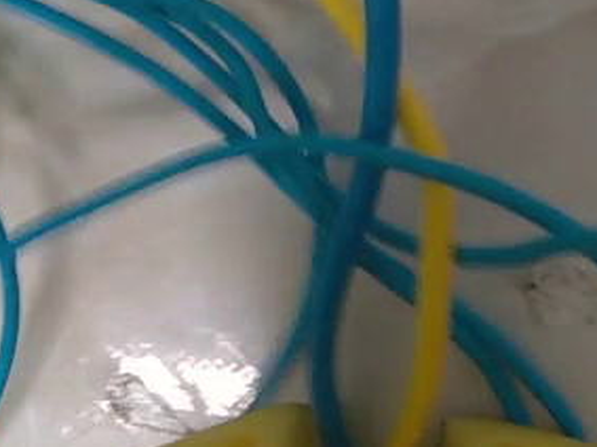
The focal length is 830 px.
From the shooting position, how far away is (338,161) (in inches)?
3.48

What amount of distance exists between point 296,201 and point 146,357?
28 millimetres

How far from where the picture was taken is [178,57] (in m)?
0.092

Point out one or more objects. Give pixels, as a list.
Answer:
- yellow strand [437,270]

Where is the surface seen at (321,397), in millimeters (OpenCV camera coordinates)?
(3, 19, 96)

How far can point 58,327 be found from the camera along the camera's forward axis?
106mm

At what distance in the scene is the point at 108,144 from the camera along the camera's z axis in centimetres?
9.7

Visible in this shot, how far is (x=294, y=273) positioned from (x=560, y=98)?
3.5 centimetres

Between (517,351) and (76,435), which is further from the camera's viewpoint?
(76,435)

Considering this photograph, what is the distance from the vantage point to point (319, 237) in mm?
92

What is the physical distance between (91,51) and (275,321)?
0.121 feet

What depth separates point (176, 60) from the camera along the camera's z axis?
92 mm

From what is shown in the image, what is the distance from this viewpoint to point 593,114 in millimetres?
79

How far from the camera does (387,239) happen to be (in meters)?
0.089

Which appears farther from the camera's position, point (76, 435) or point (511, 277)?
point (76, 435)

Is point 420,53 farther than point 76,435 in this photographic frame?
No

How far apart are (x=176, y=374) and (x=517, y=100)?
5.1 cm

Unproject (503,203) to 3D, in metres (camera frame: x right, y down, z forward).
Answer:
(0.021, -0.002, 0.084)
